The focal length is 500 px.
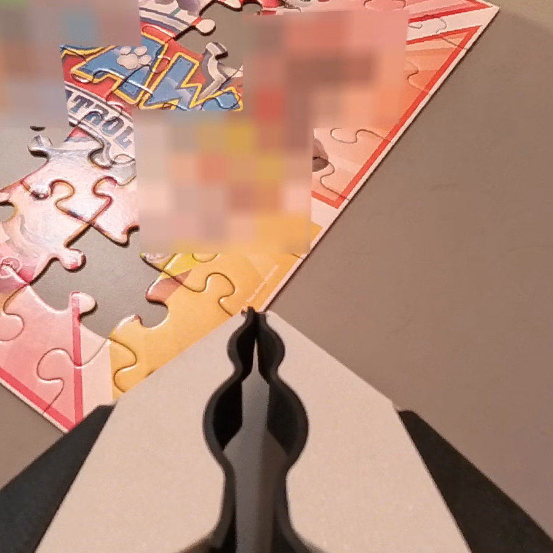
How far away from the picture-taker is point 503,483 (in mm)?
145

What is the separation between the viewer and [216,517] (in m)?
0.068

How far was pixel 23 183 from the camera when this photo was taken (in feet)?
0.681

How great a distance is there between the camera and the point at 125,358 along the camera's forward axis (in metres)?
0.167
